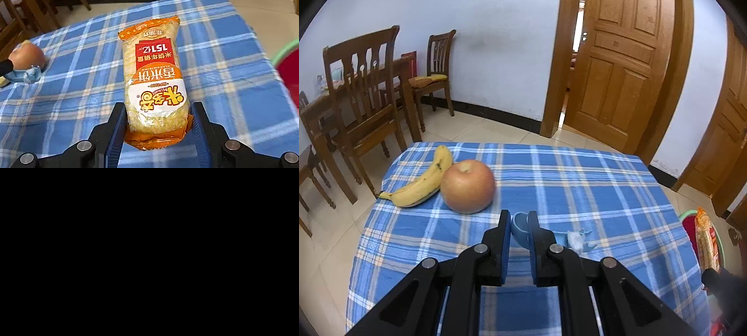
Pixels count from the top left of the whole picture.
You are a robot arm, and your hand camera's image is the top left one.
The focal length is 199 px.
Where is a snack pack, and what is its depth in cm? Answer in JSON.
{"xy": [154, 81], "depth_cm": 11.9}
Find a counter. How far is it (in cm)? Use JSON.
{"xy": [87, 61], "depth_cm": 32.0}
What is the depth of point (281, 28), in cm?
105.2
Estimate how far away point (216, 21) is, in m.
0.32
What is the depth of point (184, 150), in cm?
17.7
